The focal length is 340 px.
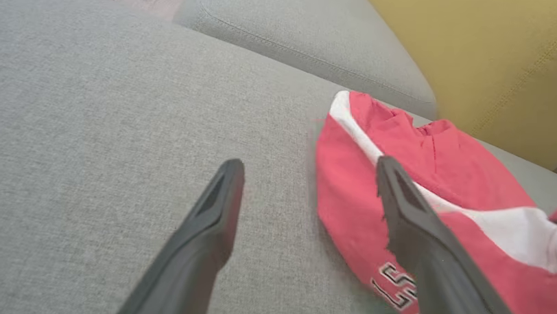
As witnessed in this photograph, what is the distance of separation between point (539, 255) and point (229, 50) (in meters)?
0.35

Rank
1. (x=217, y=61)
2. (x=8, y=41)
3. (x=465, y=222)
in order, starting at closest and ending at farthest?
1. (x=465, y=222)
2. (x=8, y=41)
3. (x=217, y=61)

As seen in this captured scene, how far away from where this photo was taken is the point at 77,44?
28.7 centimetres

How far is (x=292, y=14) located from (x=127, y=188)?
52.6 cm

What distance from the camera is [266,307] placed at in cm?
18.4

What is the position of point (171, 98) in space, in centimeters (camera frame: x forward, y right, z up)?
(27.4, -8.5, 4.7)

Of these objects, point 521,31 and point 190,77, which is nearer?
point 190,77

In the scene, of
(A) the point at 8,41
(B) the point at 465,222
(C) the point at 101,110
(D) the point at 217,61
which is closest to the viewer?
(B) the point at 465,222

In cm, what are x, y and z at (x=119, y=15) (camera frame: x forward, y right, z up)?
(36.0, -16.8, 15.0)

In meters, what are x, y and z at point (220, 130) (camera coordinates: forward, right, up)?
(0.267, -0.045, 0.021)

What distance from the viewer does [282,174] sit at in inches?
10.05

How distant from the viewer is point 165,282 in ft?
0.22

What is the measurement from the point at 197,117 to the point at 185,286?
213mm

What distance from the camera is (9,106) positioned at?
0.22 m

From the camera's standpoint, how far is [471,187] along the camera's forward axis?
10.13 inches

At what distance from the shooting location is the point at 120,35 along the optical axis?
0.32m

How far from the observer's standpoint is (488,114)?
64.9cm

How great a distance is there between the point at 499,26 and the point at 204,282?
0.81m

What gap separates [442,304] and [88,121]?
0.762 feet

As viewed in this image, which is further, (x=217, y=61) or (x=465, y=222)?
(x=217, y=61)

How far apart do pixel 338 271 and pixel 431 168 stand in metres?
0.12

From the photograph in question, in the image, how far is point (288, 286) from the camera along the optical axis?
0.20 meters

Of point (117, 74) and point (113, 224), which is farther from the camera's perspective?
point (117, 74)
